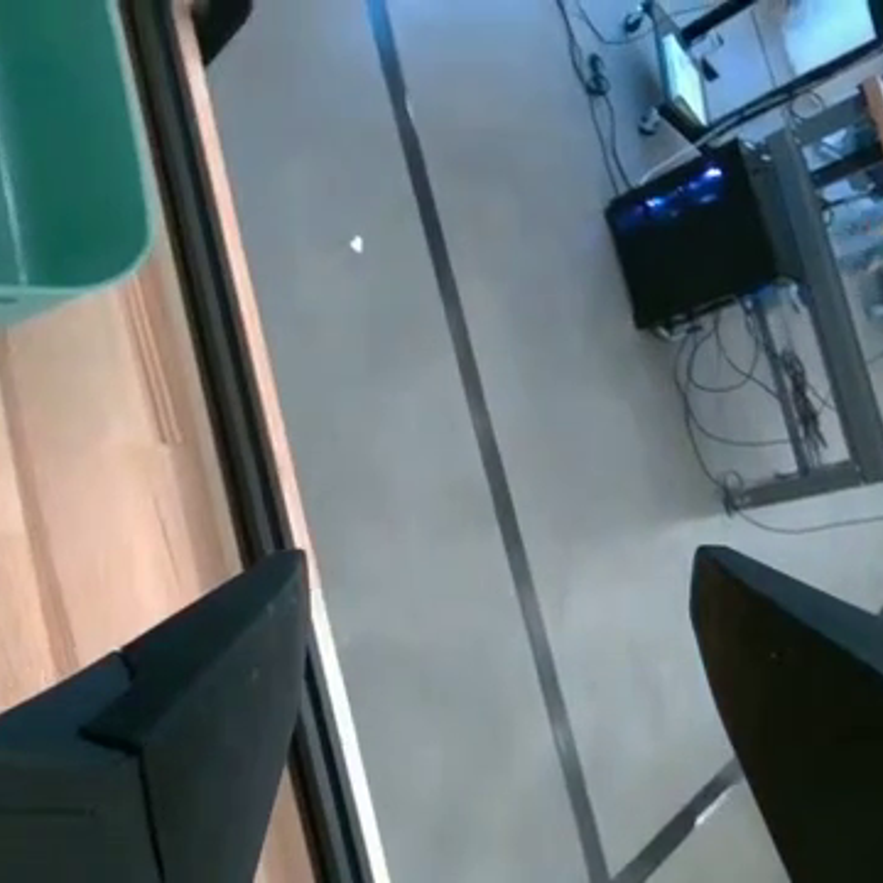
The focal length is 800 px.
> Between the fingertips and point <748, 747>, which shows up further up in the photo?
In the photo, the fingertips appear further up.
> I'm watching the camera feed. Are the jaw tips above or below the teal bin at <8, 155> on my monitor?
In the camera image, the jaw tips are below the teal bin at <8, 155>.
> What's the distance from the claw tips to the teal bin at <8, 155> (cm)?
34.5cm from the fingertips.
